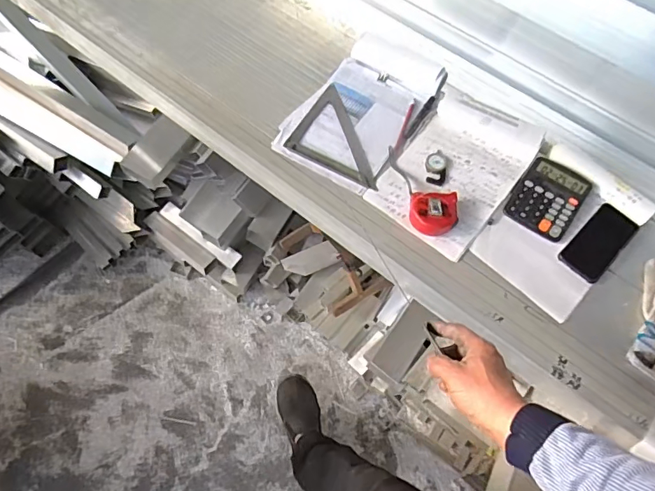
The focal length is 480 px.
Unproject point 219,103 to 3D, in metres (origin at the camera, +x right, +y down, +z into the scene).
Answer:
(-0.233, -0.308, 1.048)

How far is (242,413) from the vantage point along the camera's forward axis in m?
1.320

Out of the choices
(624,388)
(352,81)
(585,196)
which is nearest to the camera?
(624,388)

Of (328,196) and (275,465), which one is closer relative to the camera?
(328,196)

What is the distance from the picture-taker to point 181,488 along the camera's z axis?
123.1 cm

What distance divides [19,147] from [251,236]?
687mm

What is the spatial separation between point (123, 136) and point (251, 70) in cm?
48.5

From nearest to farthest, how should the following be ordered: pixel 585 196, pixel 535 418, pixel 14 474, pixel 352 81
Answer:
pixel 535 418 < pixel 585 196 < pixel 352 81 < pixel 14 474

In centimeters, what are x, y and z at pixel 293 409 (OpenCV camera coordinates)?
(-8.5, 41.0, 121.1)

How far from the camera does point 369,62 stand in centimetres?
112.2

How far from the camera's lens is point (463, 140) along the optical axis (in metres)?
1.037

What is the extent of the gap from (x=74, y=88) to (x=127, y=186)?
0.330 m

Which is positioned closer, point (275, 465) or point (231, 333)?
point (275, 465)

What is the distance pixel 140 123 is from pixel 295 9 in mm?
551

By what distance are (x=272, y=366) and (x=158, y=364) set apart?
12.83 inches

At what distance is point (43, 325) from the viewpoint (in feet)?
4.624

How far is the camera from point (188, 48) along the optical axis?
1.117 meters

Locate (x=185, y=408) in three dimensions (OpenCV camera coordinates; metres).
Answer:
(-0.390, 0.448, 1.328)

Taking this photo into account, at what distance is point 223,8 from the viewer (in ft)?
3.927

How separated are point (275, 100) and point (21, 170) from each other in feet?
2.624

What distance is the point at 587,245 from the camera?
0.925 metres

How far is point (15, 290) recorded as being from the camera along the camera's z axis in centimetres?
146.3

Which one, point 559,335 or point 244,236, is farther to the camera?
point 244,236
